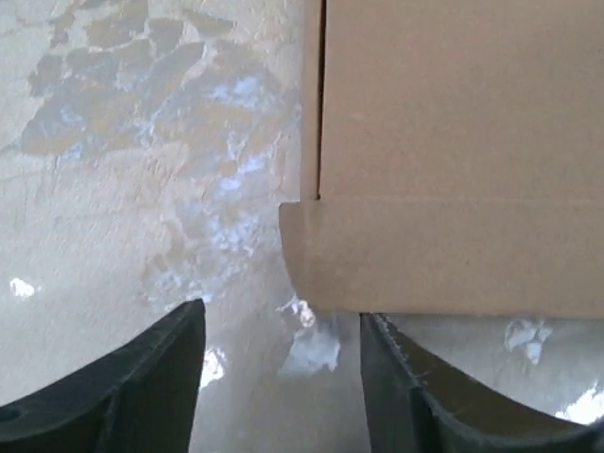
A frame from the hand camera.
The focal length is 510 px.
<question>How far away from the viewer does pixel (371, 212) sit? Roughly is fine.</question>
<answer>136 mm</answer>
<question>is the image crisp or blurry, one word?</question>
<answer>Blurry</answer>
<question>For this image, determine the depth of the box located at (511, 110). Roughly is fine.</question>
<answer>151 mm</answer>
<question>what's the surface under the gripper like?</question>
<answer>worn, patchy and shiny</answer>
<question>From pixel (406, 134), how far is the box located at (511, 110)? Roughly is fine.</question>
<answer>33 mm</answer>
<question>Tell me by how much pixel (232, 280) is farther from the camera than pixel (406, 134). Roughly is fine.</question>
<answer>27 mm</answer>
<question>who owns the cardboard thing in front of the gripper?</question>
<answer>can't tell from the photo</answer>
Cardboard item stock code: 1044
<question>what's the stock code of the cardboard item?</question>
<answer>The cardboard item's stock code is 1044.</answer>
